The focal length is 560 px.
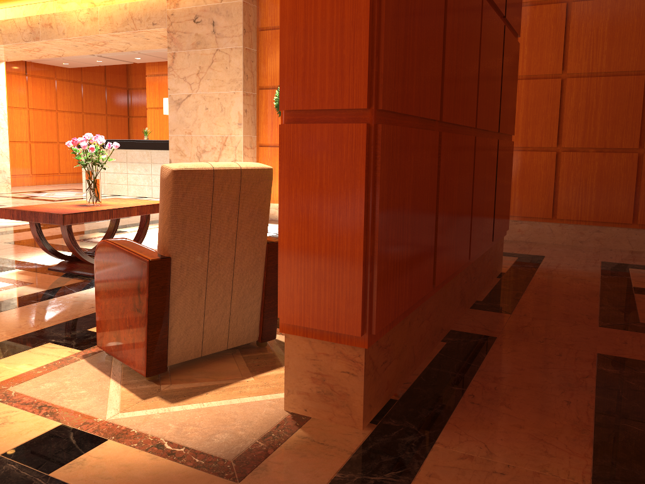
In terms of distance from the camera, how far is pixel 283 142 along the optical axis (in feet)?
6.72

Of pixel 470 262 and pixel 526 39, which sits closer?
pixel 470 262

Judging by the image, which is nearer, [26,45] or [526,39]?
[526,39]

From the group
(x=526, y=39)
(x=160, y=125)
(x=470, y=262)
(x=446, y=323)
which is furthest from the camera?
(x=160, y=125)

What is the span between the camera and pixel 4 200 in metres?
10.1

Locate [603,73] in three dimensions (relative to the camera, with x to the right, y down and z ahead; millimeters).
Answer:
(3000, -1563, 5967)

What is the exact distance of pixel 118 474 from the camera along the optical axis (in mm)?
1766

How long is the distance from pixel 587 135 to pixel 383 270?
4.96m

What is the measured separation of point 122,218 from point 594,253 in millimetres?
6051

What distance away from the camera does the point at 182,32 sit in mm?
7978

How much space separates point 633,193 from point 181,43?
6.15 meters

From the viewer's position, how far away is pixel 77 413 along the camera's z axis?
2168mm

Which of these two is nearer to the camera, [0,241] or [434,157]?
[434,157]

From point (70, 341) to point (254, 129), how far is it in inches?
212

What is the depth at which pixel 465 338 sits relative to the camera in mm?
3103

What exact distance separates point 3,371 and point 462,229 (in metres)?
2.42

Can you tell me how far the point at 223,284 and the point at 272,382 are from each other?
50cm

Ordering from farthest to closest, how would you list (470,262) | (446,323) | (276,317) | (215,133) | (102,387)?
1. (215,133)
2. (470,262)
3. (446,323)
4. (276,317)
5. (102,387)

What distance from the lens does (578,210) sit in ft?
20.3

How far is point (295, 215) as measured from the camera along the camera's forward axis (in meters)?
2.06

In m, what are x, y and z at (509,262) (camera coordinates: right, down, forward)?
(1.76, 0.40, 5.26)

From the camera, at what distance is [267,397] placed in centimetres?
233

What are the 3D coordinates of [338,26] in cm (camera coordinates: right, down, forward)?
(5, -66, 190)
